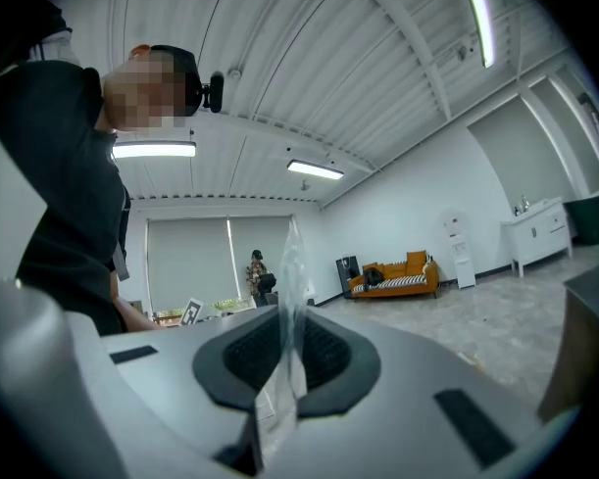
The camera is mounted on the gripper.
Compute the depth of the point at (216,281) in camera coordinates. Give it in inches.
It's 109.5 inches away.

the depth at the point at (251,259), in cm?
Estimated at 333.6 centimeters.

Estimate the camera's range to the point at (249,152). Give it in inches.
Close to 79.6 inches.

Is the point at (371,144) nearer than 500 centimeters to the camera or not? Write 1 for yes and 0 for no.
1

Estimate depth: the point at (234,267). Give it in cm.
Maybe 307.0 centimeters.

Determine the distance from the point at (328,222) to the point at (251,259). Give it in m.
Approximately 2.586 meters.

